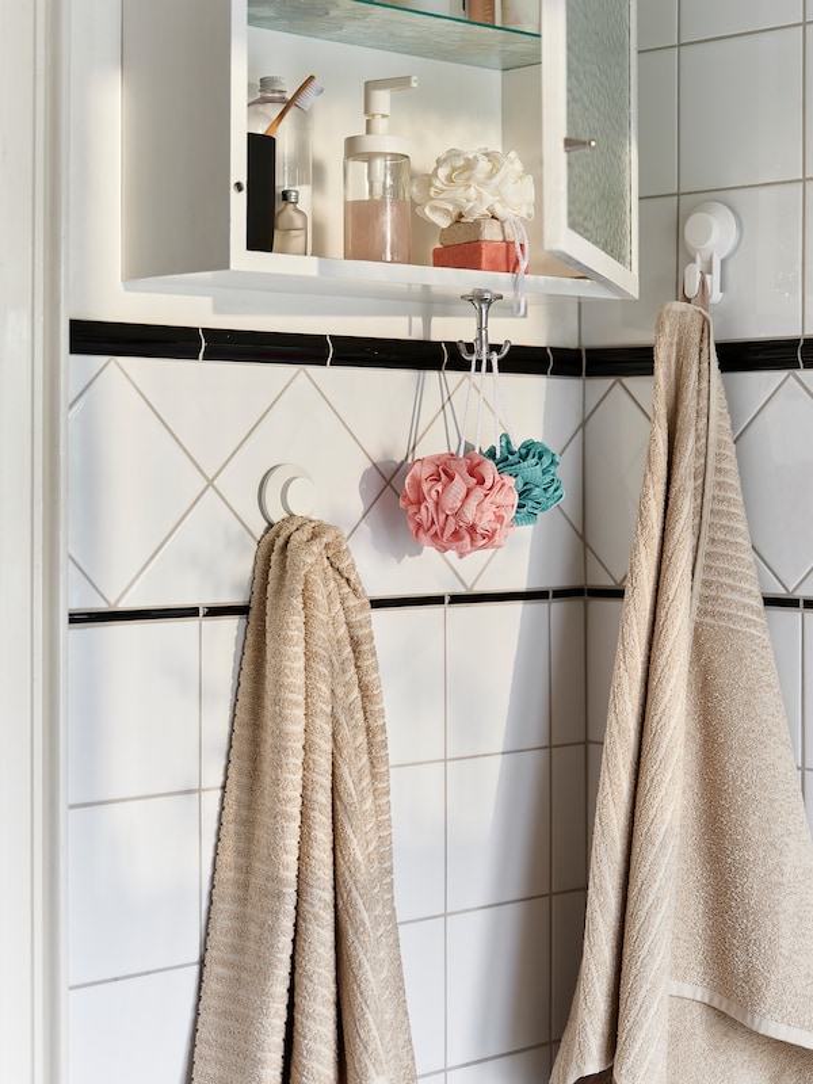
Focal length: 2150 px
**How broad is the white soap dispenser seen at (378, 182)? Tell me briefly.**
Around 0.06 meters, I'd say.

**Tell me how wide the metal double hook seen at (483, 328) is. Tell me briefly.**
Looks like 0.05 meters.

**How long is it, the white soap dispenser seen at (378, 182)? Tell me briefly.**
It's about 0.18 meters long.

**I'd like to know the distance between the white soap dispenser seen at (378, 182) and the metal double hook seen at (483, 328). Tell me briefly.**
Somewhere around 0.21 meters.

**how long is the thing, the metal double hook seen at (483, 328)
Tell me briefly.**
I make the metal double hook seen at (483, 328) about 0.07 meters.

